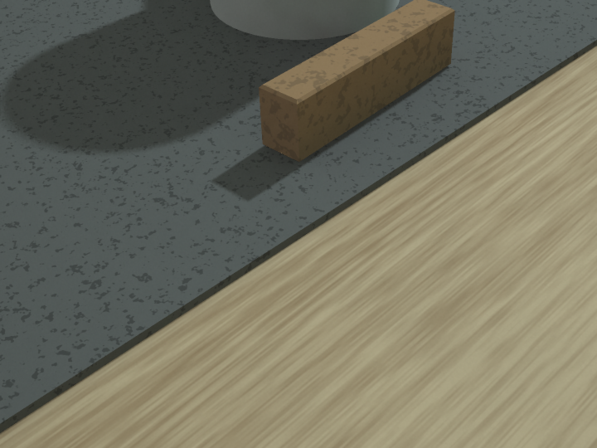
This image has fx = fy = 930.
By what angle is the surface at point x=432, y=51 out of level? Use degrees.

90

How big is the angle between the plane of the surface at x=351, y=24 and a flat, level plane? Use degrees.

88

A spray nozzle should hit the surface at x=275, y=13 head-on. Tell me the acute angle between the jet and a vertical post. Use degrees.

88

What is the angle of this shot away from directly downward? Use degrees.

52

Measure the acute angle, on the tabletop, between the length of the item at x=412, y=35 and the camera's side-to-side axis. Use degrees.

48

